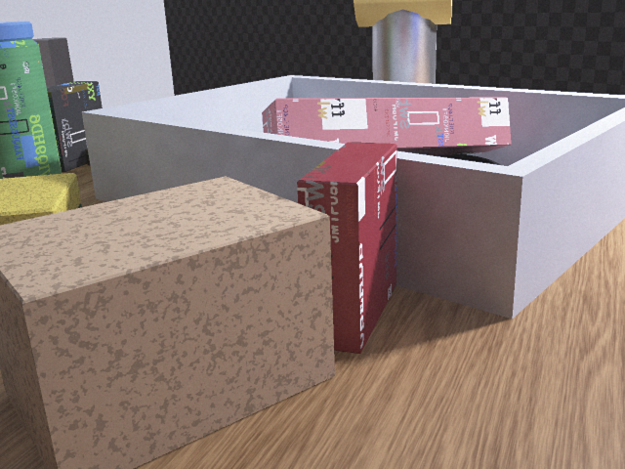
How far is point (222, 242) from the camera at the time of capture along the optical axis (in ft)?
0.775

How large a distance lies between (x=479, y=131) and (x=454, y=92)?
9.2cm

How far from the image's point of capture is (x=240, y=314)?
0.247 meters

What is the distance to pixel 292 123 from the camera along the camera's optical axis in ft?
1.520

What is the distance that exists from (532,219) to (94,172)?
377mm

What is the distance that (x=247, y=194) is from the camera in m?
0.292

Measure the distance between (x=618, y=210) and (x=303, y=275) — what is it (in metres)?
0.287

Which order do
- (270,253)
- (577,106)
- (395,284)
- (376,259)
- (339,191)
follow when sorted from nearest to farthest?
(270,253) < (339,191) < (376,259) < (395,284) < (577,106)

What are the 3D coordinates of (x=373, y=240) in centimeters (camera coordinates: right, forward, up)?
(2.9, 31.1, -0.3)

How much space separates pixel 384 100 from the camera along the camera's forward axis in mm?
485

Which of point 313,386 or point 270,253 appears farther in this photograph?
point 313,386

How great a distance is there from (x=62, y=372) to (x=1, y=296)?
40mm

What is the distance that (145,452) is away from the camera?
9.35 inches

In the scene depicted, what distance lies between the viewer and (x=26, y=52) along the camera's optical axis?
572mm

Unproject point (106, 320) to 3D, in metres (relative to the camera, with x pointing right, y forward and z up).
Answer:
(-0.068, 0.215, -0.029)

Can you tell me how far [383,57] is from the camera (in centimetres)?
80.4

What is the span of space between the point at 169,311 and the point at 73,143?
49.3 centimetres

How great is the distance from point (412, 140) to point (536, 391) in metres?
0.258

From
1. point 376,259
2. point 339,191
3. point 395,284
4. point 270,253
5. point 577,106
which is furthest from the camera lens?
point 577,106

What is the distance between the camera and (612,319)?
0.327 metres

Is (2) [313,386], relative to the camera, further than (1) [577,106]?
No

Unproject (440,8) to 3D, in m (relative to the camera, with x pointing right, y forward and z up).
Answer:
(0.151, 0.763, 0.265)
